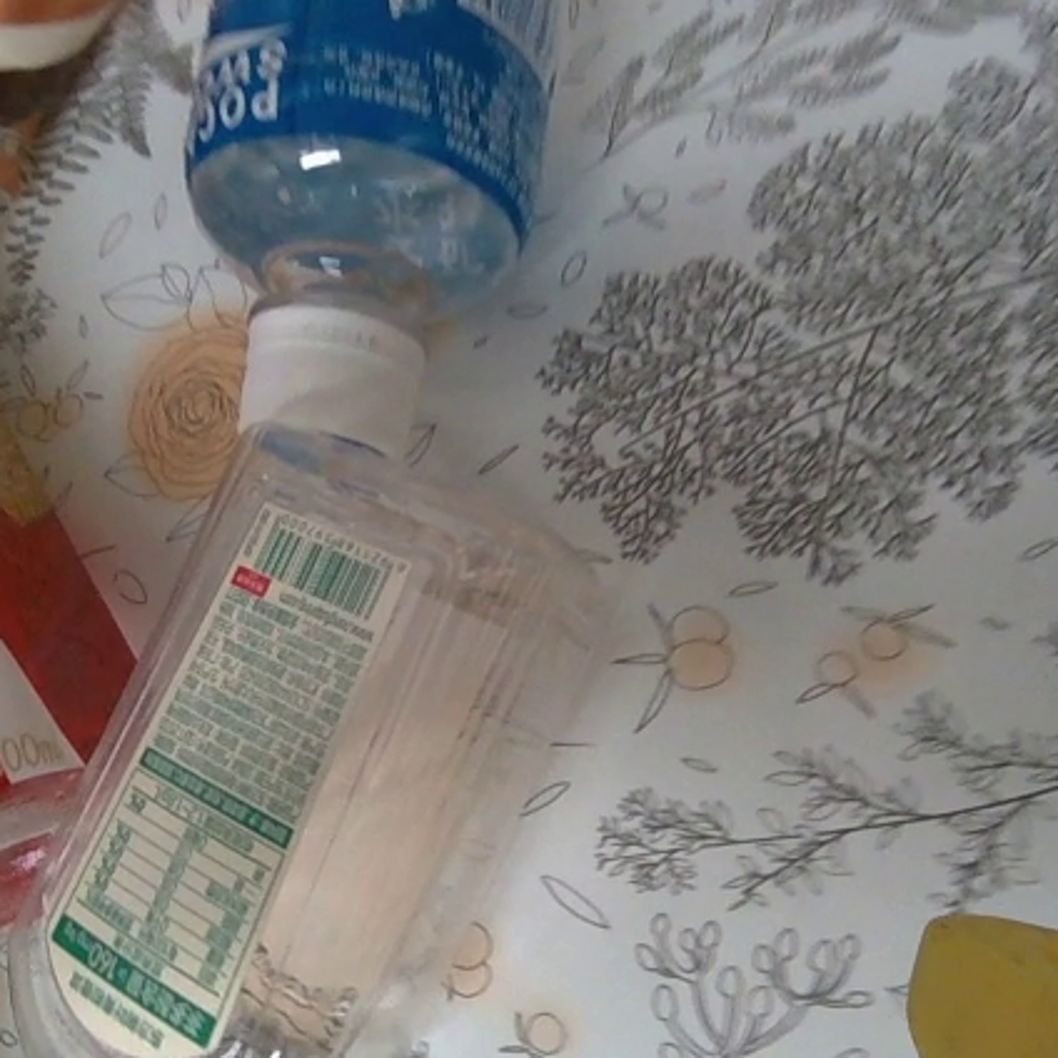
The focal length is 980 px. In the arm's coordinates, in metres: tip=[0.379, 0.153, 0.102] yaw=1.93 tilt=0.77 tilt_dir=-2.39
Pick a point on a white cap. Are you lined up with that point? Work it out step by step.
White cap: pixel (335, 373)
Spot straight below the gripper: (592, 918)
Gap right in the picture ~ -0.027 m
Gap up in the picture ~ 0.086 m
Picture right, in the arm's axes = (cos(yaw), sin(yaw)) = (cos(1.93), sin(1.93)) = (-0.352, 0.936)
Picture up, in the arm's axes = (-sin(yaw), cos(yaw)) = (-0.936, -0.352)
Move = gap right * picture right + gap up * picture up = -0.027 * (-0.352, 0.936) + 0.086 * (-0.936, -0.352) = (-0.071, -0.056) m
Target = tip + move = (0.379, 0.153) + (-0.071, -0.056) = (0.308, 0.097) m
Length of the move = sqrt((-0.071)**2 + (-0.056)**2) = 0.090 m
Lined up (within 0.02 m)? 0.090 >= 0.02, so no
